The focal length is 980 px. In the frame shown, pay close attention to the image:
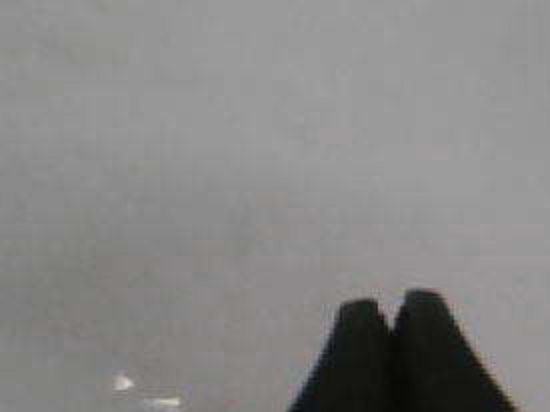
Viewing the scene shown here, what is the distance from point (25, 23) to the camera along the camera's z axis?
191mm

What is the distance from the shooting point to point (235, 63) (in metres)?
0.191

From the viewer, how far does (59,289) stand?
18.7 cm

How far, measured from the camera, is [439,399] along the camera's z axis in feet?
0.295

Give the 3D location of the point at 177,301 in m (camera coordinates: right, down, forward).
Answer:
(-0.018, 0.017, 0.187)

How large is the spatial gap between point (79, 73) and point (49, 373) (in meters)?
0.055

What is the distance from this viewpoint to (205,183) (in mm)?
188

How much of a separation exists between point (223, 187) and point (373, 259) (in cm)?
3.2

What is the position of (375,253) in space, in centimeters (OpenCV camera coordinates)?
(1.9, 0.9, 18.8)

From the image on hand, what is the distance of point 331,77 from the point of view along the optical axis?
0.191m

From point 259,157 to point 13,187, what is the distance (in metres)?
0.045

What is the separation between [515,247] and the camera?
189mm

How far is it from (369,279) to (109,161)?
5.4 centimetres

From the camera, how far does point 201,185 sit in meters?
0.188

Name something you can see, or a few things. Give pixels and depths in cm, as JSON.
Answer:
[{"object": "whiteboard", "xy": [347, 109], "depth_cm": 19.0}]
